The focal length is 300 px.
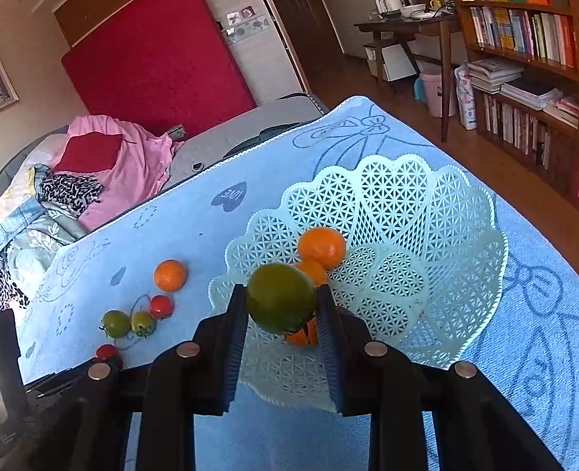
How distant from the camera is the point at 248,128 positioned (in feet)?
5.965

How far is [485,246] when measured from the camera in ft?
0.526

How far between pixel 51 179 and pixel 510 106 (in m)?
2.511

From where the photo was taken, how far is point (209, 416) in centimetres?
20.2

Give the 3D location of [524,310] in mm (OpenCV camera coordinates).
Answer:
(170, 56, 161)

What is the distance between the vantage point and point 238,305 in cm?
10.6

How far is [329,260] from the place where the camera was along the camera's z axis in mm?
244

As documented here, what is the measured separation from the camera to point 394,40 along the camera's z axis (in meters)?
2.161

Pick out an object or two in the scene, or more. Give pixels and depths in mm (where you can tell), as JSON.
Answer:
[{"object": "green fruit", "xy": [281, 298], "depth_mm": 107}, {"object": "pale lattice basket", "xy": [437, 241], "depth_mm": 216}, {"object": "bookshelf", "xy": [573, 62]}]

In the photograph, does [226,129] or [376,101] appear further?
[376,101]

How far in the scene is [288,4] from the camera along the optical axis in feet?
13.363

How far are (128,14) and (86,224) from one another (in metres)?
2.613

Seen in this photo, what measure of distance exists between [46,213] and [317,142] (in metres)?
1.220

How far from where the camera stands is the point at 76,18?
2.136 metres

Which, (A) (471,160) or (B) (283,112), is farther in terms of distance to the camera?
(B) (283,112)

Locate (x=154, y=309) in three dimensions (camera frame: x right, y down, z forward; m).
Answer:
(-0.146, 0.082, 0.296)

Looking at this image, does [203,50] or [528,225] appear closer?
[528,225]

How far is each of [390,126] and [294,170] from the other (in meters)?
0.163
